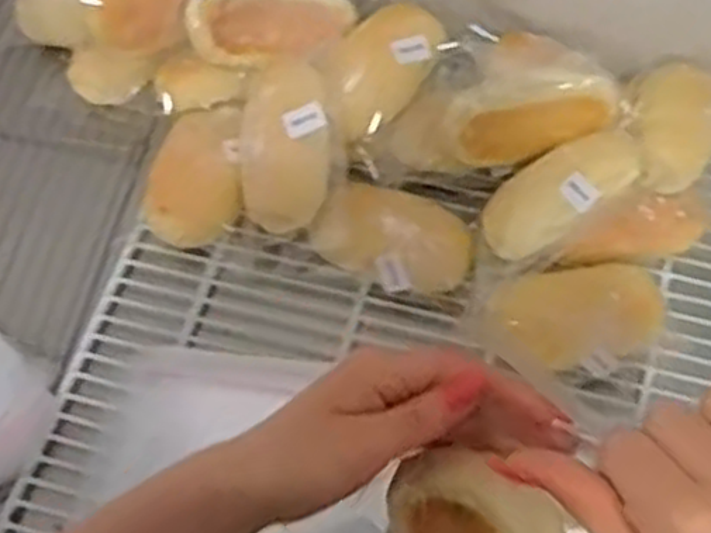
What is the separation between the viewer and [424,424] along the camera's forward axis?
1.239ft

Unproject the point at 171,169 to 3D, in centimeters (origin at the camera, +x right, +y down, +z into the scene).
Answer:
(-14.4, -7.8, 78.6)

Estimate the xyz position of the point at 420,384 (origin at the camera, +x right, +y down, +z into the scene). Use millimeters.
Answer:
(26, 46, 382)

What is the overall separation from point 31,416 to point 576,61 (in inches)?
18.53

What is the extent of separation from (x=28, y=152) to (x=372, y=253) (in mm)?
315

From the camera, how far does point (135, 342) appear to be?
0.765 metres

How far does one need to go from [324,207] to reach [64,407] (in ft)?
0.781

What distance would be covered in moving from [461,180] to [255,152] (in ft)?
0.528

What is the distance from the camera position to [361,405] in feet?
1.257

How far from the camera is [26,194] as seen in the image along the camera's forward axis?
0.824 m

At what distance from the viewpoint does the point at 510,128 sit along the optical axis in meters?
0.717

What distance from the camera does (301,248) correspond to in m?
0.747

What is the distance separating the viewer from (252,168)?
744 millimetres

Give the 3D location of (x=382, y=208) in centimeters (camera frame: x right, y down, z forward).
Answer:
(2.2, -4.4, 72.4)

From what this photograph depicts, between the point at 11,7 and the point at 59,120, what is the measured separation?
0.116 meters

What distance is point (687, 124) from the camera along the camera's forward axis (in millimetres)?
714

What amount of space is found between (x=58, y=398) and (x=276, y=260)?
0.184 metres

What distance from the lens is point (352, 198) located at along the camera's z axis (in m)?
0.730
